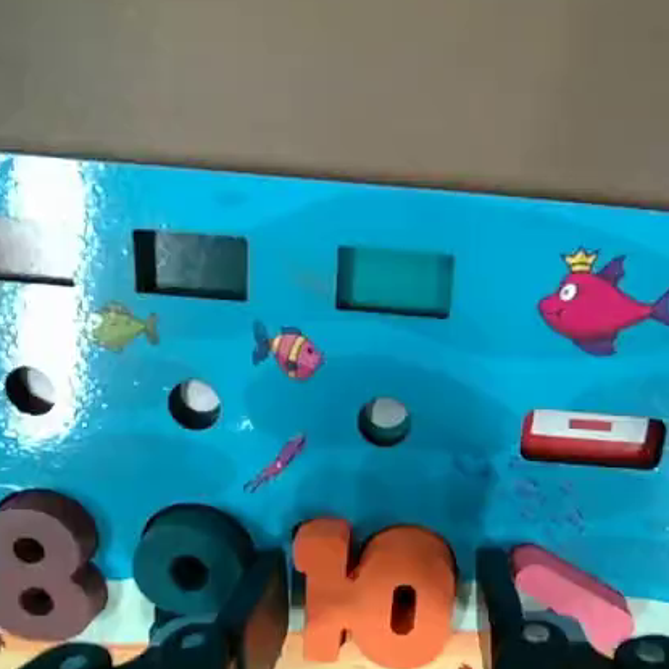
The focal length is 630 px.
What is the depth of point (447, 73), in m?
0.137
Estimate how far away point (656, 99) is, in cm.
13.7
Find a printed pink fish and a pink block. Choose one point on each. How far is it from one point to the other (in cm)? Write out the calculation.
Printed pink fish: at (294, 350), depth ≈ 15.3 cm
Pink block: at (548, 577), depth ≈ 16.0 cm
Offset in the image plane ≈ 8.6 cm
Depth offset = 16.0 − 15.3 = 0.7 cm
Straight-line distance = √(offset in the image plane² + depth offset²) = √(8.6² + 0.7²) = 8.6 cm
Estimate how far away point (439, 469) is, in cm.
16.1
